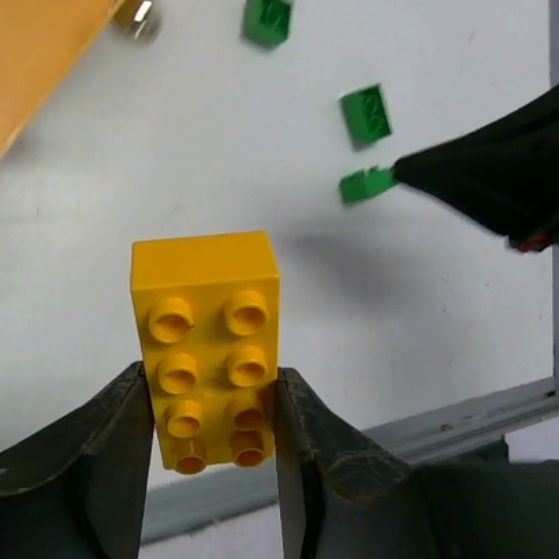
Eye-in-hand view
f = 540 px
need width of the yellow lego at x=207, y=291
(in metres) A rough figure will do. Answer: 0.03 metres.
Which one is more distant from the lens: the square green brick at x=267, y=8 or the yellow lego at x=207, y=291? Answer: The square green brick.
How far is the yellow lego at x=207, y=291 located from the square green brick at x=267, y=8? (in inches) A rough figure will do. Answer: 15 inches.
